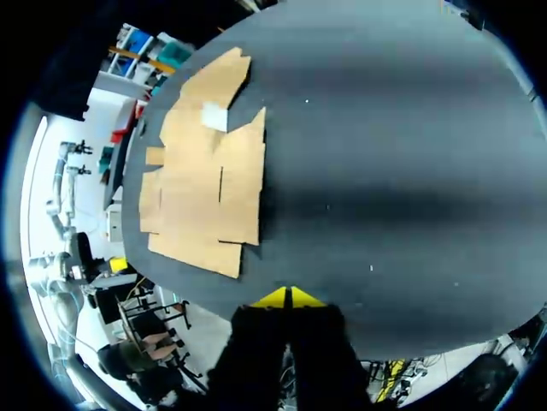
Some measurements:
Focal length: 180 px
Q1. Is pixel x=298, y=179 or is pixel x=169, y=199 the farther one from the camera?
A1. Pixel x=169, y=199.

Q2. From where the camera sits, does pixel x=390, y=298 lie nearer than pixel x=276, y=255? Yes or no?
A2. Yes.

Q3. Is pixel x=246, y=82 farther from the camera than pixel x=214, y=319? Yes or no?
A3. No.

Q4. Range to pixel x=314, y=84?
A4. 155 millimetres.

